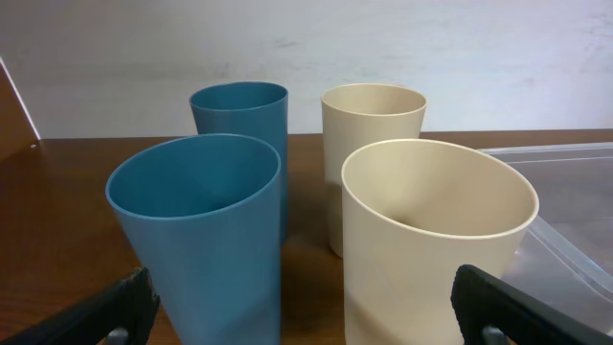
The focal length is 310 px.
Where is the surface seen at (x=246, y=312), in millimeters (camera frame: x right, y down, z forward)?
(-34, 79, 175)

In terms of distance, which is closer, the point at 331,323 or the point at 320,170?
the point at 331,323

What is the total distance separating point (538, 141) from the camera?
577 millimetres

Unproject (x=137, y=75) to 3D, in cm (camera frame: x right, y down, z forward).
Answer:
(-31.6, -18.3, 57.5)

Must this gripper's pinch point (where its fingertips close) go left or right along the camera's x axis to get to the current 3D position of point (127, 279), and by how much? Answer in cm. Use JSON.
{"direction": "left", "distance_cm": 4.7}

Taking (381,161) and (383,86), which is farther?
(383,86)

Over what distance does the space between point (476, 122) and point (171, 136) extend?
2.020ft

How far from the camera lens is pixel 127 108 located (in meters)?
0.608

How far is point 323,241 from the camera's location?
0.357m

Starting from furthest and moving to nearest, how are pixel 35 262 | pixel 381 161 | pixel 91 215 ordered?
1. pixel 91 215
2. pixel 35 262
3. pixel 381 161

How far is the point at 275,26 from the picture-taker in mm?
532

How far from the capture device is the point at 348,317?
201mm

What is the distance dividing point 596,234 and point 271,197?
40.6 centimetres

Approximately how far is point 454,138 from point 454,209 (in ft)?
1.501

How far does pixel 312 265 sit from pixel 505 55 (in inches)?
20.35

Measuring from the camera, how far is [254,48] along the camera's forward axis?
0.550m

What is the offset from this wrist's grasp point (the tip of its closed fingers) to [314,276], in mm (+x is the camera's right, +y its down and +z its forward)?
(8, 70, 218)

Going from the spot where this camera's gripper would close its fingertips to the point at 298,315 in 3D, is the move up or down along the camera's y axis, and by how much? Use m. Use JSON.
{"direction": "down", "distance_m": 0.092}

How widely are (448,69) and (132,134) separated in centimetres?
63.1

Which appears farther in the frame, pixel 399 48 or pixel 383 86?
pixel 399 48

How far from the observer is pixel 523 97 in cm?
58.8

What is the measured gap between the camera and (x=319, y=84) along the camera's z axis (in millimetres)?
581

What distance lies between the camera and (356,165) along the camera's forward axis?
0.175 m

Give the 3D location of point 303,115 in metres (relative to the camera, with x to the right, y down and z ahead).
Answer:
(-0.008, -0.113, 0.611)

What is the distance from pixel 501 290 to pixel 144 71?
0.645 m

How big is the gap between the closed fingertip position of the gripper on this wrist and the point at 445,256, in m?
0.058

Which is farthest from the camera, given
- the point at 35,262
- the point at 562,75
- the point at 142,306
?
the point at 562,75
